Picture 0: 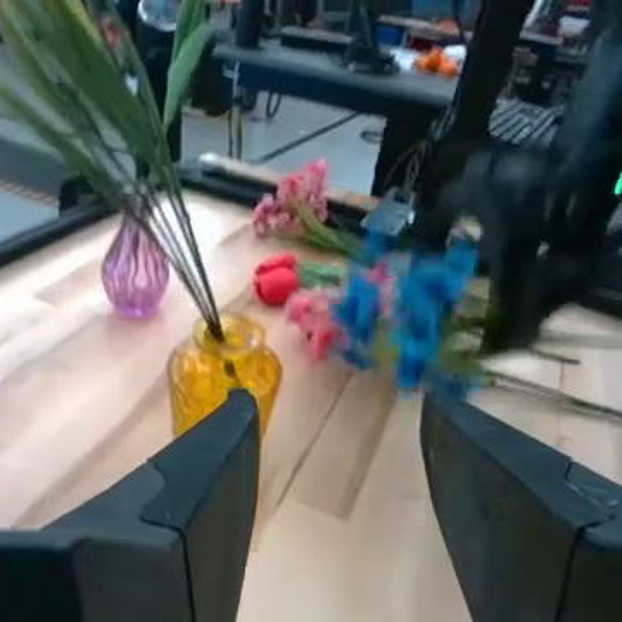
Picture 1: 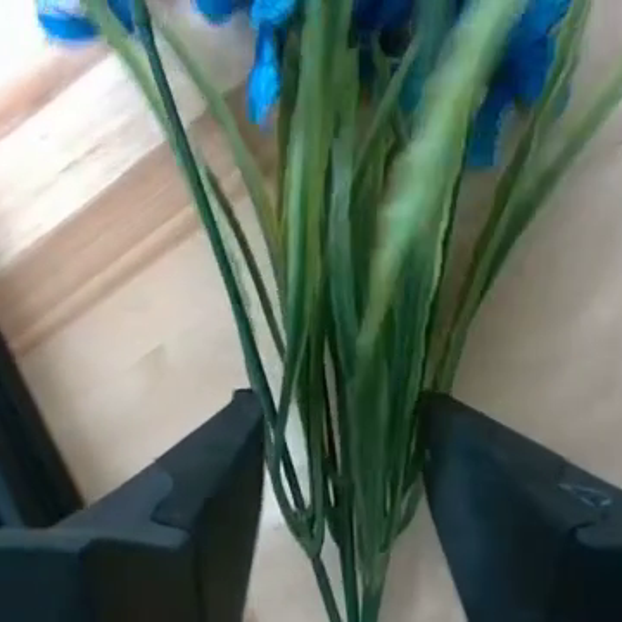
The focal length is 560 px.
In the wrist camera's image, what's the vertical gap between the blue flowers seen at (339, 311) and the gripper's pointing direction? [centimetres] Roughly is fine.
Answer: up: 2
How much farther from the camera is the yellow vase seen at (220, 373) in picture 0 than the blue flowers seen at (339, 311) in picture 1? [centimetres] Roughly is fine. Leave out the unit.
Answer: 23
